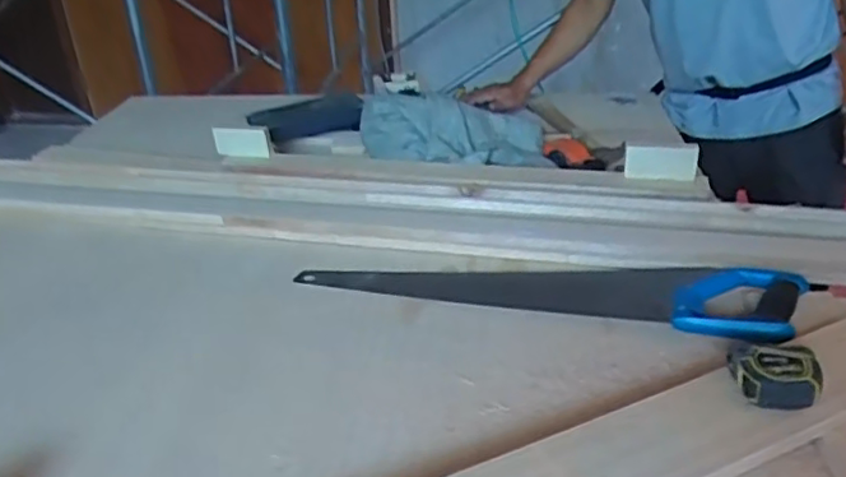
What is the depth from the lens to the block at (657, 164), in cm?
104.9
